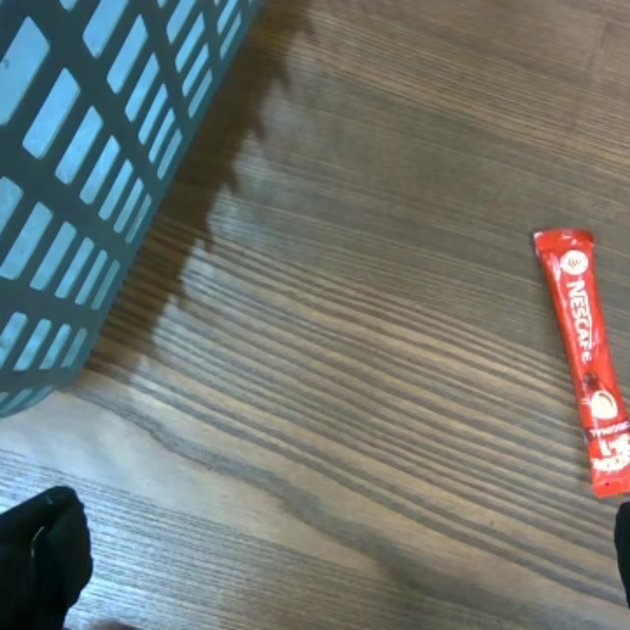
(1) Looking at the wrist feed, should the fingers be moved up or down to point at the grey basket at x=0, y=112?
a. up
b. down
Solution: a
(2) Distance of the red coffee stick from the gripper fingertips?
a. 0.16 metres
b. 0.27 metres
Solution: b
(3) How far do I need to slide sideways to line up with the grey basket?
a. right 0.10 metres
b. left 0.10 metres
Solution: b
(4) Depth estimate for the grey basket, please.
a. 0.30 metres
b. 0.60 metres
c. 0.15 metres
d. 0.07 metres
Solution: c
